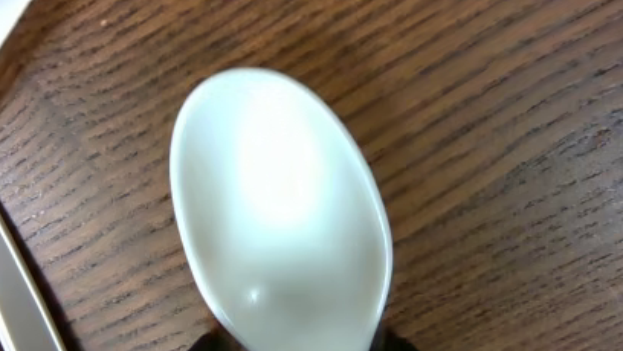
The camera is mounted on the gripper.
[request] How far away from the viewer does pixel (206, 132) sit?
[reply] Roughly 78 mm.
[request] please estimate depth for pixel (231, 174)
[reply] Roughly 79 mm.
[request] Estimate how far from the lens pixel (321, 164) is.
[reply] Roughly 79 mm.
[request] Depth reading at pixel (492, 292)?
[reply] Roughly 94 mm.
[request] If I drew a straight line from pixel (610, 264) to pixel (492, 292), how long would it be?
[reply] Roughly 22 mm.
[request] Measure the straight-line distance from pixel (231, 174) to pixel (466, 153).
[reply] Roughly 41 mm.
[request] Find the depth of pixel (610, 264).
[reply] Roughly 93 mm.
[request] Judging from the image, how far is pixel (109, 168) from pixel (321, 164)?
[reply] Roughly 38 mm.
